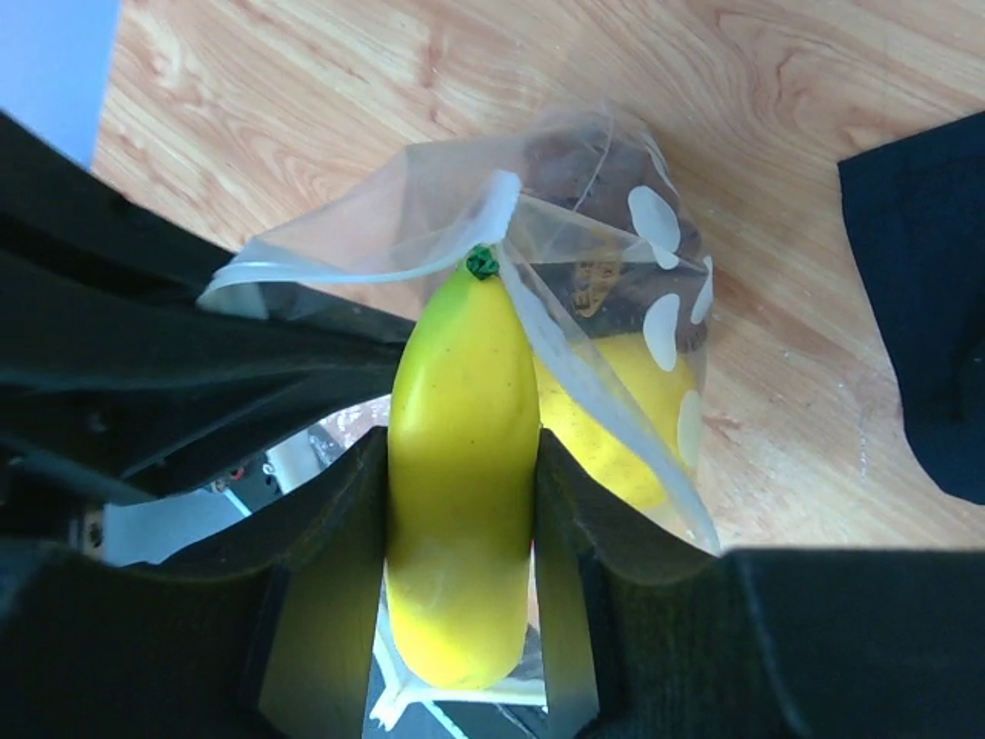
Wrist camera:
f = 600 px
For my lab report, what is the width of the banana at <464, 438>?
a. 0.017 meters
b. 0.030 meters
b

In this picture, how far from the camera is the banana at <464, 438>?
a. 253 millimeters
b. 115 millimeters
b

